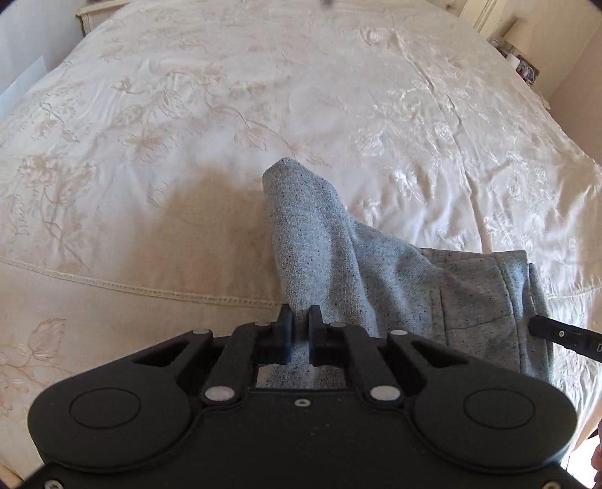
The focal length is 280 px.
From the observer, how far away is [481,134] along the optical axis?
460 mm

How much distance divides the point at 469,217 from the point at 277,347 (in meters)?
0.33

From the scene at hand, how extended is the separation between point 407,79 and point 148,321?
60.8 centimetres

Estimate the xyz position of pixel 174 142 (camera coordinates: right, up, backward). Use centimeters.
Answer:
(-13.8, 11.0, -26.4)

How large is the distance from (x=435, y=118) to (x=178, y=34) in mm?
524

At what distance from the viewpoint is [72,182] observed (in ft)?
0.69

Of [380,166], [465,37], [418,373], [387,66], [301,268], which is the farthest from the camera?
[465,37]

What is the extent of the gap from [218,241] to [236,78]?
10.48 inches

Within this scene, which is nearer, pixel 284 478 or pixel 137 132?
pixel 284 478

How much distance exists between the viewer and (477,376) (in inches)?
2.32

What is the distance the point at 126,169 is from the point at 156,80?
0.19m

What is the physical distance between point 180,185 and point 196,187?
0.053ft

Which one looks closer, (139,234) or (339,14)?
(139,234)

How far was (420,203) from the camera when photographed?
310mm

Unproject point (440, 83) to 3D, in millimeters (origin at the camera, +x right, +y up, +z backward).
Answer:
(333, 393, -537)

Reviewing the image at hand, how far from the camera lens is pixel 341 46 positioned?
1.632ft

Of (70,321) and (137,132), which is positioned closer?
(70,321)

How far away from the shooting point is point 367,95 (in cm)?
39.8

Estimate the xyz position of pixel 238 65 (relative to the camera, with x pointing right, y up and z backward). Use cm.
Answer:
(-10.1, 28.3, -36.6)

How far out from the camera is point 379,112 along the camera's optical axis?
381 mm

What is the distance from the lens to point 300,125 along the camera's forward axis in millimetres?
322

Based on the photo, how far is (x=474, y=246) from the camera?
0.30 metres

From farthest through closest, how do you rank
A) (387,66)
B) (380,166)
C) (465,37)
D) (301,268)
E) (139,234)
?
(465,37), (387,66), (380,166), (139,234), (301,268)
